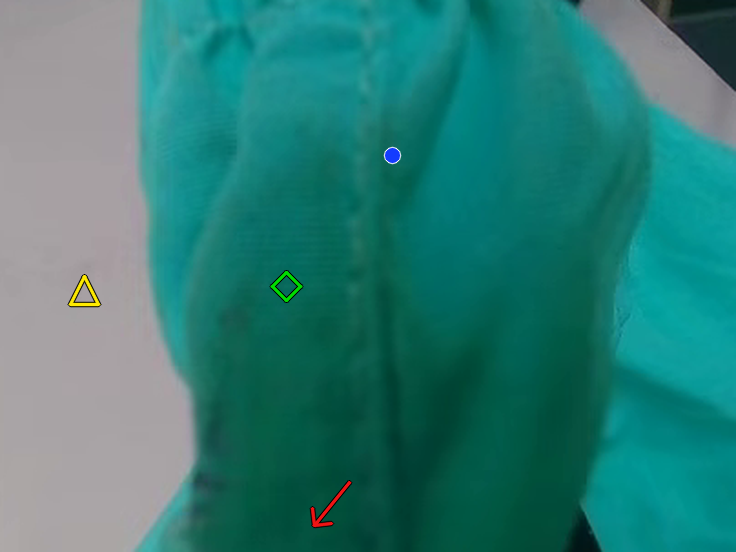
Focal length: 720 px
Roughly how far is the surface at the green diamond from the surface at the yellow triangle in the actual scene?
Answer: Roughly 11.3in.
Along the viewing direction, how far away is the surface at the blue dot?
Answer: Roughly 2.9in.
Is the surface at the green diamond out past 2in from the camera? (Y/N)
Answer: Y.
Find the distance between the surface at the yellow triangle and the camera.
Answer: Roughly 13.0in.
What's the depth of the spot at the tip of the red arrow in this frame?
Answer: Roughly 2.7in.
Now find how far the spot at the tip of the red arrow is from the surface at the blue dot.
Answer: Roughly 1.5in.
